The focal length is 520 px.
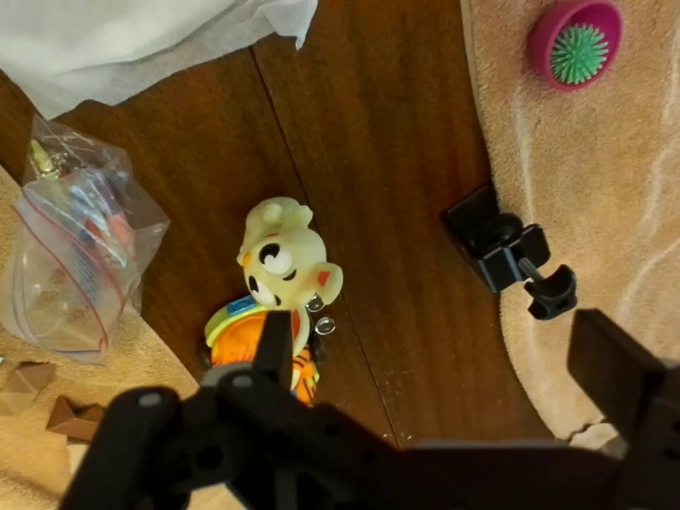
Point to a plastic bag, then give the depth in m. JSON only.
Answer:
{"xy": [78, 248], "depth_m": 0.306}

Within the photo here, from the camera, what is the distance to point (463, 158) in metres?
0.420

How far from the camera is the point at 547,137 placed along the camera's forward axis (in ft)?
1.406

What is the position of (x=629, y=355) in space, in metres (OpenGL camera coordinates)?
(0.071, -0.025, -0.128)

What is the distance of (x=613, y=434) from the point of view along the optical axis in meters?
0.820

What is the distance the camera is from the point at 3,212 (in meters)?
0.325

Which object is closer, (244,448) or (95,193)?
(244,448)

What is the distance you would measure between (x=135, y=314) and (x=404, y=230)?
0.228 m

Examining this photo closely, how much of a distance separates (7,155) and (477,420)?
1.955 ft

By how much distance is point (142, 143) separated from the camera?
330mm

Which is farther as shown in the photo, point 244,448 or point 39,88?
point 39,88

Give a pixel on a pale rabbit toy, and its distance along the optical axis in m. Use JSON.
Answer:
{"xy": [287, 256], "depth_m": 0.311}

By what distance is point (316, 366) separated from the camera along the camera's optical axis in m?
0.513

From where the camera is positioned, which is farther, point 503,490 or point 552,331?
point 552,331

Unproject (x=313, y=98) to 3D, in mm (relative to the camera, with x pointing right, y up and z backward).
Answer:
(-18, 105, -349)

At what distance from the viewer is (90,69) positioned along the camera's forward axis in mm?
286

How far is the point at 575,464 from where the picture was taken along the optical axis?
0.091 m

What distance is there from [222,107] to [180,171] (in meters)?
0.053

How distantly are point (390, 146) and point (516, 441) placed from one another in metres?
0.547
